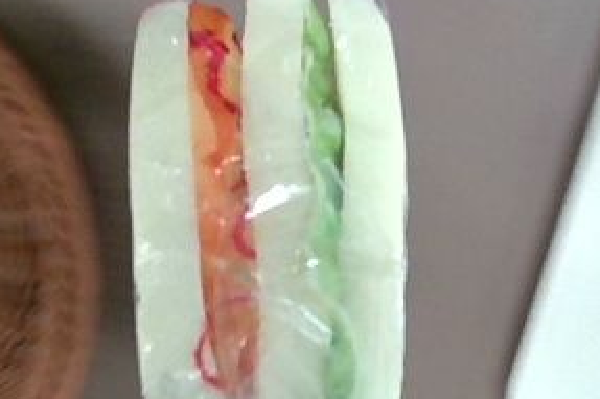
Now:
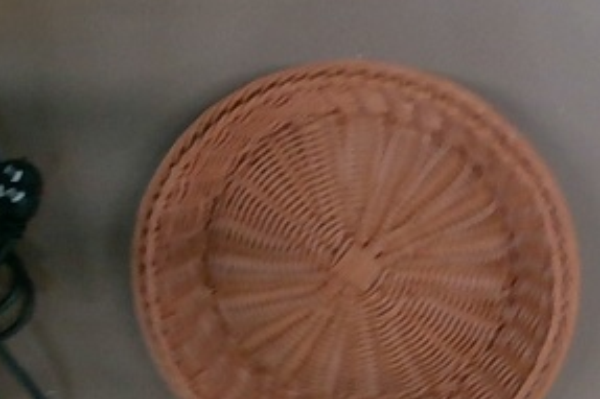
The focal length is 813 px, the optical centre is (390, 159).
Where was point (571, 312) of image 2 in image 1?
[83, 333]
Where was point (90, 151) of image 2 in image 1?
out of view
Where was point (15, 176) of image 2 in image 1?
out of view
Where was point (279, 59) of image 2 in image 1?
out of view
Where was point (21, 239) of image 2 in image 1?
out of view
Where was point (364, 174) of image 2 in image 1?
out of view
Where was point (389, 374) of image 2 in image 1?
out of view
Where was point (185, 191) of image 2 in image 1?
out of view
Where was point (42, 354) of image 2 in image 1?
out of view
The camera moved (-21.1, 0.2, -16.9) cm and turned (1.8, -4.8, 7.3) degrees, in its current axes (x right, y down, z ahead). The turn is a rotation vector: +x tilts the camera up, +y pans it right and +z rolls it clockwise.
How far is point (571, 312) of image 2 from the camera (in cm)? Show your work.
In image 1: (83, 333)
Lens distortion: small
Corrected for the turn = (83, 333) rotated by (-1.8, 4.8, -7.3) degrees = (182, 388)
Disparity in x = 182 - 571 = -389 px
Pixels from centre = 182 - 390 = -208 px
Depth = (focal length × move right - pixels from centre × move ahead) / disparity = (813 × (-21.1) - (-208) × (-16.9)) / (-389) = (-17154.3 - 3515.2) / (-389) = -20669.5 / (-389) = 53.1 cm
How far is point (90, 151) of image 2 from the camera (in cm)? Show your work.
In image 1: out of view, so can't triangulate
Estimated depth ≈ 58.3 cm
